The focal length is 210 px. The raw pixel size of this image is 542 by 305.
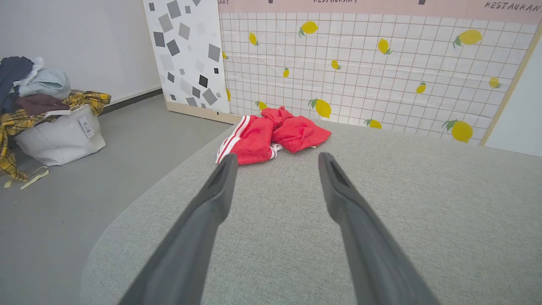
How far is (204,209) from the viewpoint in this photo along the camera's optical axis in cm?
7.6

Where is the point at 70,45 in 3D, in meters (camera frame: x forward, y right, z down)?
(1.201, -1.227, -0.615)

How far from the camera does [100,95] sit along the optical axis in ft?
3.474

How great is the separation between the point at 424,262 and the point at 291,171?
203mm

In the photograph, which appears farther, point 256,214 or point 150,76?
point 150,76

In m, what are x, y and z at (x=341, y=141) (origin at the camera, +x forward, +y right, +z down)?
(0.429, 0.147, -0.009)

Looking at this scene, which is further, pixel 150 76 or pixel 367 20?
pixel 150 76

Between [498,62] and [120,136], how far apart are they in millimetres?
1844

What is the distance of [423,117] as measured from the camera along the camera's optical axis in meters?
0.875

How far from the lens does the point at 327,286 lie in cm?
20.5

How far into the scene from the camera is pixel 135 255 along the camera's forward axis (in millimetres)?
240

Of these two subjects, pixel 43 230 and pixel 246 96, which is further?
pixel 246 96

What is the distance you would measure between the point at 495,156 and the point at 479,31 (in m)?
0.581

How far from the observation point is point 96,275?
0.782ft

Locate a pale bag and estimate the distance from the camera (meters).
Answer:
[59, 135], 0.923 meters

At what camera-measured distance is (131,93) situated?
5.361 ft

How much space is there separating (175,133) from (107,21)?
3.003 ft

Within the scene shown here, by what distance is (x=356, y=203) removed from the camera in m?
0.075
